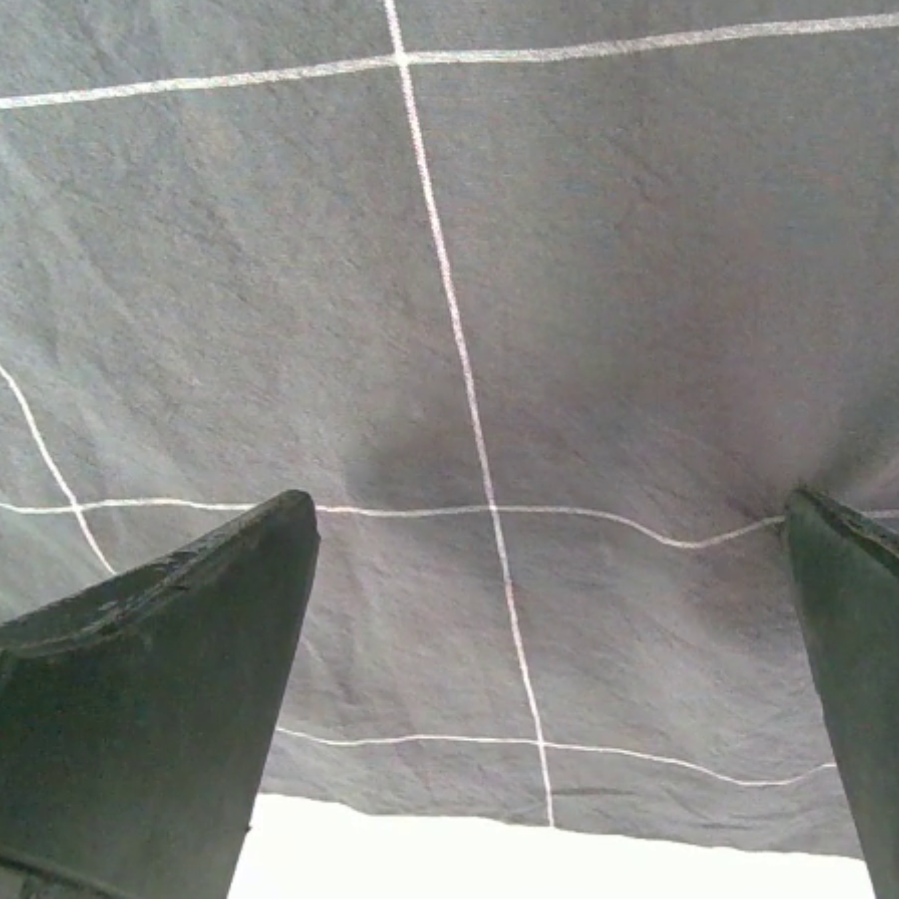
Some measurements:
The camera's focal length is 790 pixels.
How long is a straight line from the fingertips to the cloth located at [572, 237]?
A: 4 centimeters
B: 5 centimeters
B
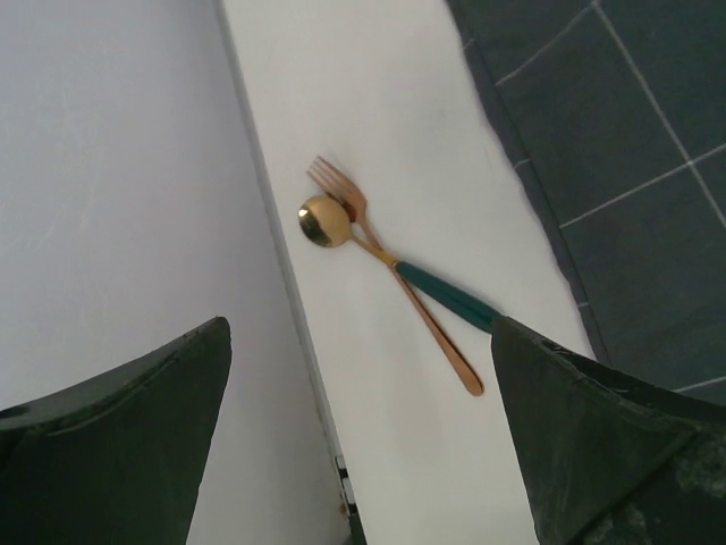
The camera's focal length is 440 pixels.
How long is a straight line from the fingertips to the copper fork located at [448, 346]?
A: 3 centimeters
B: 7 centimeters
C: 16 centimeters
C
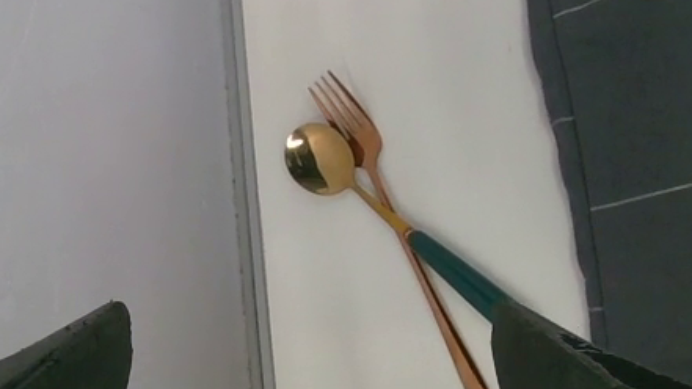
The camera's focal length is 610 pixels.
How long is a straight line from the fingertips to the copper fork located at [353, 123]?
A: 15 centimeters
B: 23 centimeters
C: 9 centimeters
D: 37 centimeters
B
